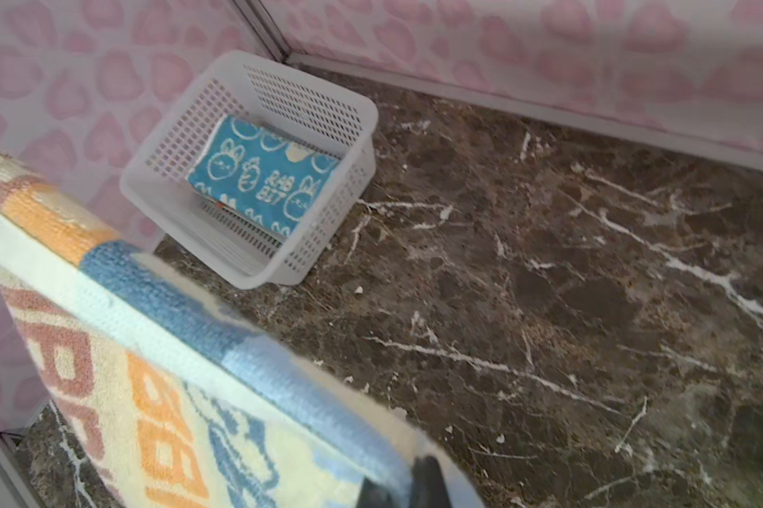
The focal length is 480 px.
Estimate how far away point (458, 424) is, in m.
0.494
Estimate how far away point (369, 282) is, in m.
0.605
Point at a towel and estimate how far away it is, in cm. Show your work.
Location: (257, 173)
Edge pixels: (236, 213), (283, 136)
Apparent size = sqrt((283 - 236)**2 + (213 - 136)**2) = 90 px
True size ~ 13.1 cm
Depth = focal length * true size / apparent size = 480 * 13.1 / 90 = 69.9 cm
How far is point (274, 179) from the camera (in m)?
0.713
